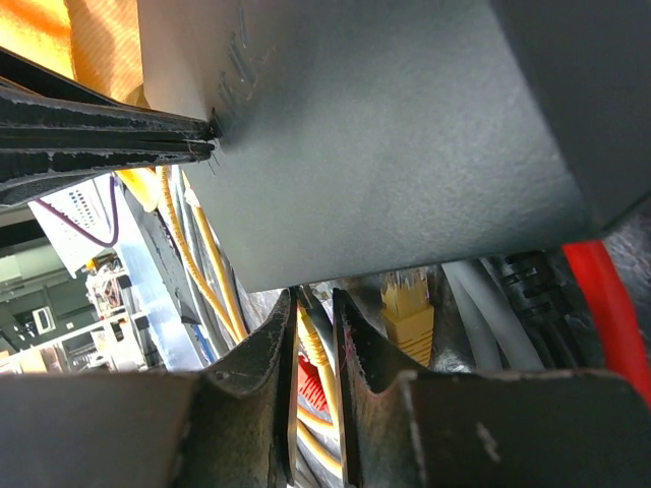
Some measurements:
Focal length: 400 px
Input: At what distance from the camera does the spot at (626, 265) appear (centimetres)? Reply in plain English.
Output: Looks like 7.2 cm.
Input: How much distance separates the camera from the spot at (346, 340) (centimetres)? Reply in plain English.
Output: The spot at (346, 340) sits about 9.6 cm away.
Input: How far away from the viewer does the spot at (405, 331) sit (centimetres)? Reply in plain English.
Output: Estimated at 11.2 cm.
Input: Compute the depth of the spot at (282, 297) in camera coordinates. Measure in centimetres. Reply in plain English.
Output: That's 13.4 cm.
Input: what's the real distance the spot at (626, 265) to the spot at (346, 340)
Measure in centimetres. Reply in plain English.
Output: ~5.9 cm
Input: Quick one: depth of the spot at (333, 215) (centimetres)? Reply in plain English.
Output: Roughly 7.8 cm.
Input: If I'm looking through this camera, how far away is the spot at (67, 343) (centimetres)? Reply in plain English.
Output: Its depth is about 328.7 cm.
